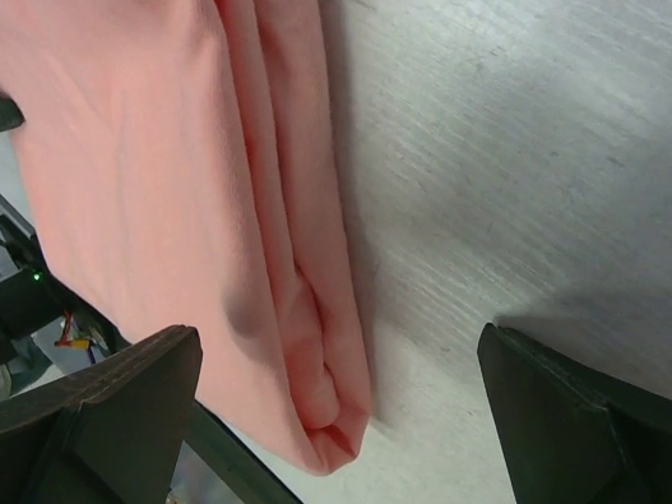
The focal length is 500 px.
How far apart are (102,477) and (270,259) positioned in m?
0.074

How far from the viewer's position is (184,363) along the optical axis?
0.132 meters

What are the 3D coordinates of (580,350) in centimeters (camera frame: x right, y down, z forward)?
(6.5, 2.6, 13.2)

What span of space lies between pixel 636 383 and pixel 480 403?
5.7cm

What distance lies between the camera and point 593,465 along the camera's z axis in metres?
0.081

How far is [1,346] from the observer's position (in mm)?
492

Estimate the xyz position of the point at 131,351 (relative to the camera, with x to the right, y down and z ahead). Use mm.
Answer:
(-47, 23, 114)

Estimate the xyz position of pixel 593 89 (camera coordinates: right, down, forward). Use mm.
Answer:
(51, -32, 98)

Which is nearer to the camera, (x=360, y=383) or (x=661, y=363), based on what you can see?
(x=661, y=363)

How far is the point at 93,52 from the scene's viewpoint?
15.9 centimetres

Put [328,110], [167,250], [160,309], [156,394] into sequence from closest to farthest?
[156,394], [328,110], [167,250], [160,309]

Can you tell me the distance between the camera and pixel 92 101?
187 mm

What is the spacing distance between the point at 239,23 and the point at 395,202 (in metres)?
0.065

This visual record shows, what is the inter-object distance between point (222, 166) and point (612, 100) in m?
0.089

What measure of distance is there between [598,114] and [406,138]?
0.049 m

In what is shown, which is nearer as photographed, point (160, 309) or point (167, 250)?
point (167, 250)

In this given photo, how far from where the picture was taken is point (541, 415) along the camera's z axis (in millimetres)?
102

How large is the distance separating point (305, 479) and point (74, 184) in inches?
9.33

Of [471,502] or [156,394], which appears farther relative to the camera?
[471,502]

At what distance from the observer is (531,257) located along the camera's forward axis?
128mm

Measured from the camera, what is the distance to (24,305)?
50.2 centimetres

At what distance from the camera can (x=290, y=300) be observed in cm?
16.0

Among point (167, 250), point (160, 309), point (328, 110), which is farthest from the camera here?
point (160, 309)
